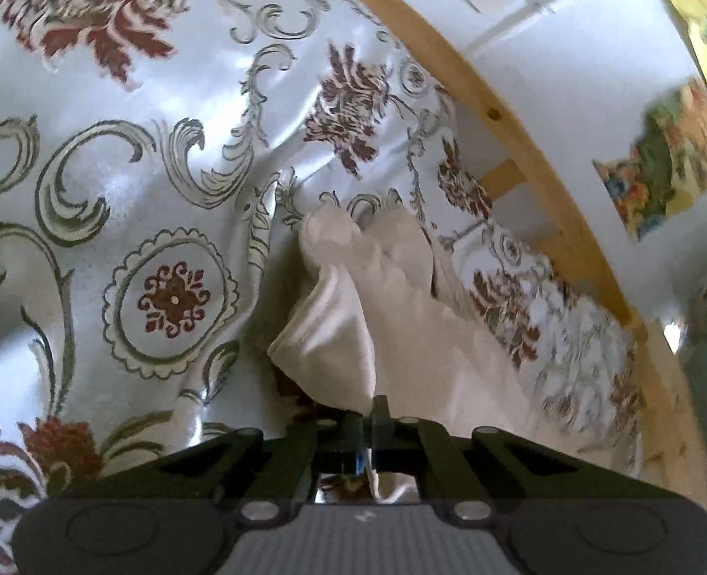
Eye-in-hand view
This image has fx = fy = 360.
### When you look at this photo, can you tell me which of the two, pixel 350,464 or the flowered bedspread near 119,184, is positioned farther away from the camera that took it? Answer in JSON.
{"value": "flowered bedspread near 119,184"}

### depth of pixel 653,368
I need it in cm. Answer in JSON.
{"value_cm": 60.7}

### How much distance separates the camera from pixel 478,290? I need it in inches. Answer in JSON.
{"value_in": 17.5}

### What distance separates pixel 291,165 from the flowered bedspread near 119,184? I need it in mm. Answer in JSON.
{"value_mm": 140}

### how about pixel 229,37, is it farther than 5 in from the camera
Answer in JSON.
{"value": true}

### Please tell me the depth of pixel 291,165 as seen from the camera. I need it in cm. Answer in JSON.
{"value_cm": 25.8}

